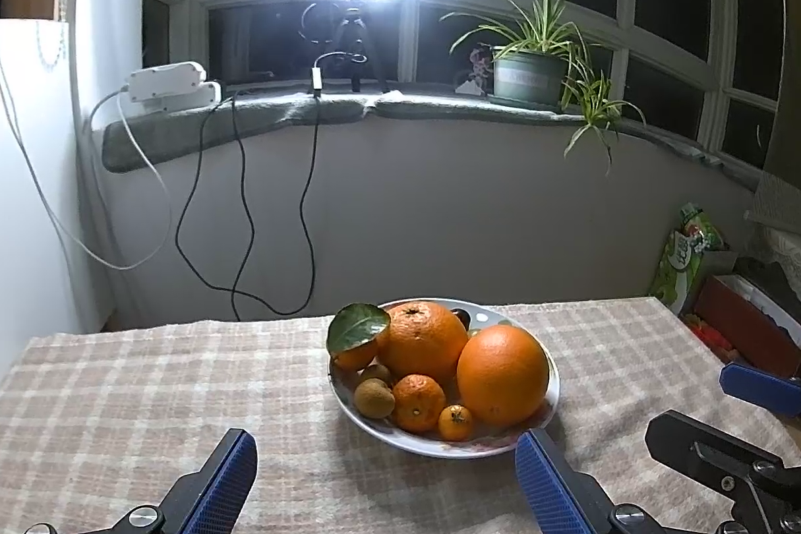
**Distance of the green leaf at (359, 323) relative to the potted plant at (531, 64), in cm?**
About 62.0cm

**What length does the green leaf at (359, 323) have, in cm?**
About 4.7cm

